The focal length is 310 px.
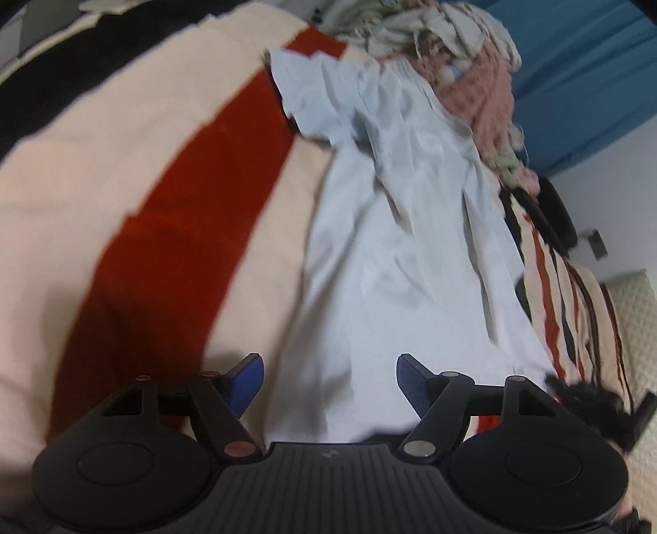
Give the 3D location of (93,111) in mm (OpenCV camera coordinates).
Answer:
(-183, -136, 154)

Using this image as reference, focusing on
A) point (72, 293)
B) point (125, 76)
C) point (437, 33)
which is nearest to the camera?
point (72, 293)

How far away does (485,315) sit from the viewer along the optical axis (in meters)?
0.373

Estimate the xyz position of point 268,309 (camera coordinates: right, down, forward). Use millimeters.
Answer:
(-42, 16, 206)

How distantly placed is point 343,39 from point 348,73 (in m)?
0.845

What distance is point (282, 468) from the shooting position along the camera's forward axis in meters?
0.055

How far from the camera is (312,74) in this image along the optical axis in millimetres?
334

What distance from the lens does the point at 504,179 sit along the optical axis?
1.212m

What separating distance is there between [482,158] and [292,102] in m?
1.078

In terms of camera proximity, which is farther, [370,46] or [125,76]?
[370,46]

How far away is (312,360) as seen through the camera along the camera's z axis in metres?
0.202

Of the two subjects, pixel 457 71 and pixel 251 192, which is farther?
pixel 457 71

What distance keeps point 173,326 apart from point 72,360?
66 mm

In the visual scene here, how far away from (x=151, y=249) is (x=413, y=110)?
46.8 centimetres

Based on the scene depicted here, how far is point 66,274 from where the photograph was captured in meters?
0.125

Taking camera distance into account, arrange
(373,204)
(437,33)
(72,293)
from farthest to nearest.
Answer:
(437,33) > (373,204) > (72,293)

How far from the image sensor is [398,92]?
0.453m

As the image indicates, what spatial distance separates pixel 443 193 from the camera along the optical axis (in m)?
0.417

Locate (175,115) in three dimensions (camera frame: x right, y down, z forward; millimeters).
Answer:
(-132, -146, 207)

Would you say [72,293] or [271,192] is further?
[271,192]

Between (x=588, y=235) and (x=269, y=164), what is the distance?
1937mm

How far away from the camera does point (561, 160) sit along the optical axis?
1532mm

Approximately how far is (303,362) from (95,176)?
19.2cm
